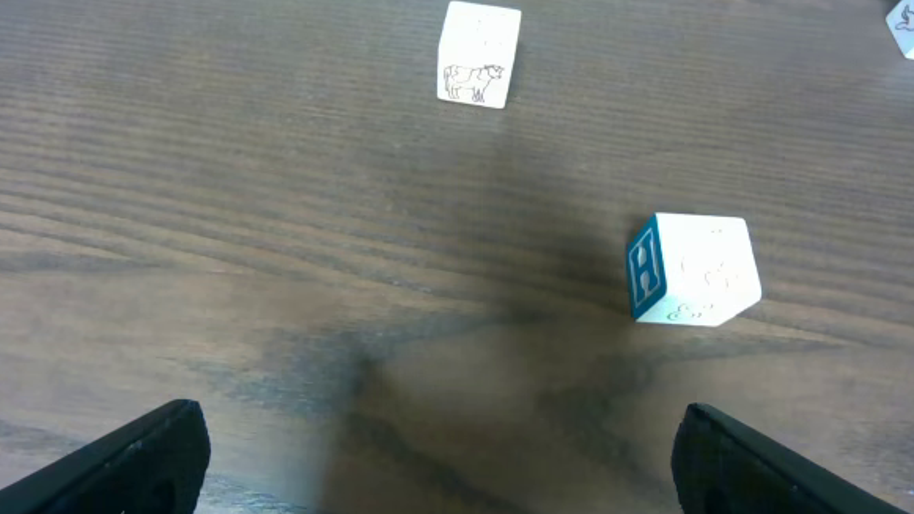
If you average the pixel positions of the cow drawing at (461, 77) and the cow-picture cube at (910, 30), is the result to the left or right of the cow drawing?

Right.

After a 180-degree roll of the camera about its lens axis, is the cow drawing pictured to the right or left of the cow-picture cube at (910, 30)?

Right.

